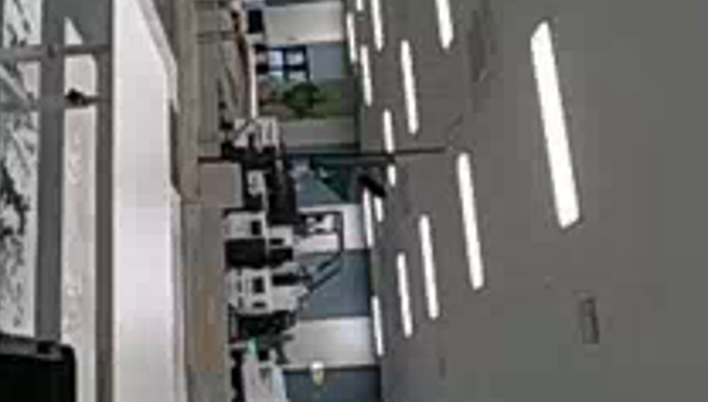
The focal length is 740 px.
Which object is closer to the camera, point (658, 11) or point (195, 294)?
point (658, 11)

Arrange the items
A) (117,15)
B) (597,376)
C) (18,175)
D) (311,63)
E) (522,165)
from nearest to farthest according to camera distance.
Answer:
(117,15)
(18,175)
(597,376)
(522,165)
(311,63)

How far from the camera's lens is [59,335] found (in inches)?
121.44

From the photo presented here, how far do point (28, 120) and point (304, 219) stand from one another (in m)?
6.319

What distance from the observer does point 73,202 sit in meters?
3.424

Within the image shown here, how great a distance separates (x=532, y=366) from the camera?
5354 mm

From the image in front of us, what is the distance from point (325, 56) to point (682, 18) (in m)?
6.083

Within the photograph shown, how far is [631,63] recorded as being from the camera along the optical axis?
3.786 m

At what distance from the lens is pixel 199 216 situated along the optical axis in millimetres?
6898

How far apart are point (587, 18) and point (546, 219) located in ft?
4.395

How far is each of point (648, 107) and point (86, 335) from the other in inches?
113.31

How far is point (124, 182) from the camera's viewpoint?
55.83 inches

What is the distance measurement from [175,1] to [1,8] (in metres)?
4.379

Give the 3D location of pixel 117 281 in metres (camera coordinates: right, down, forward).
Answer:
(-0.438, 0.148, 1.319)

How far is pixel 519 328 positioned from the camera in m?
5.674

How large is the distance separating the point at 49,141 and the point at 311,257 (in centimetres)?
621.0

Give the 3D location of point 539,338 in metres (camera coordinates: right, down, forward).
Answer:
(1.244, 0.949, 5.234)

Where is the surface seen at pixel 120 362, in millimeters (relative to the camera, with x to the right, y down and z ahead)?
(-425, 295, 1295)

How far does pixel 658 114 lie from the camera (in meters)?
3.553

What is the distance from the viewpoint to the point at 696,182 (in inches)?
128.04

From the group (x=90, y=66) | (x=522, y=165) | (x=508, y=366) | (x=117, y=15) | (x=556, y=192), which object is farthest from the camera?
(x=508, y=366)

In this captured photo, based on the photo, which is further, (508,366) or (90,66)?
(508,366)

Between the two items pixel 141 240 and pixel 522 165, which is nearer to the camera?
pixel 141 240
